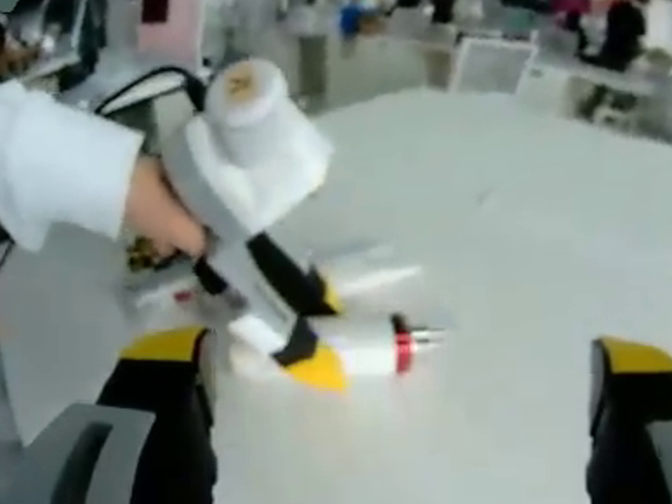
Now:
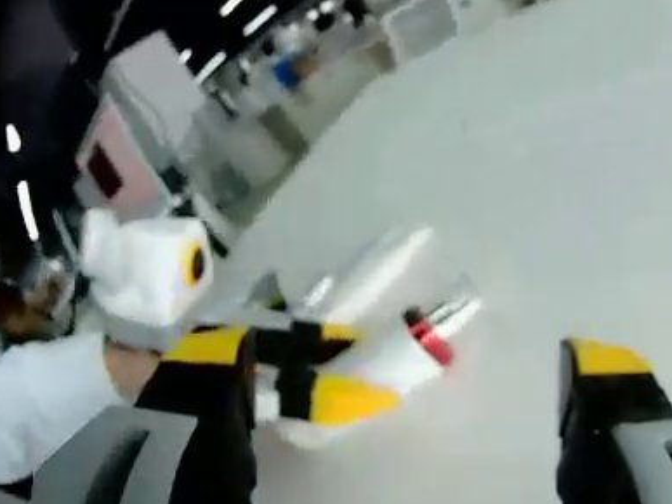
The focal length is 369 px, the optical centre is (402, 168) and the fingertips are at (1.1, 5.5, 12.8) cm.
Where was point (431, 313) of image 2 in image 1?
[414, 330]
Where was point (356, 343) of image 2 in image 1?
[339, 316]
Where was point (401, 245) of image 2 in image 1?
[390, 268]
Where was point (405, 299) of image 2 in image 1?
[391, 305]
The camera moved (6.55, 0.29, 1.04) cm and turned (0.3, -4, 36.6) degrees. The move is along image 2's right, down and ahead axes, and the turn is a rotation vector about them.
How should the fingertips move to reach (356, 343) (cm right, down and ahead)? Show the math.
Match in image 1: (339, 316)
Lens distortion: significant, but it mostly cancels in the depth
Without the rotation = (339, 316) rotated by (-0.3, 4, -36.6) degrees = (464, 319)
Disparity in x = 464 - 356 = 108 px
Pixels from centre = 464 - 402 = 62 px
Depth = (focal length · move right - pixels from centre · move ahead) / disparity = (369 · 6.55 - 62 · 1.04) / 108 = (2416.95 - 64.48) / 108 = 2352.47 / 108 = 21.8 cm
Right of the camera ≈ -2.9 cm
Down from the camera ≈ 11.2 cm
From the fingertips = (right, down, depth) - fingertips = (-2.9, 11.2, 21.8) - (1.1, 5.5, 12.8) = (-4.0, 5.7, 9.0) cm
Is that point where the fingertips would close? no
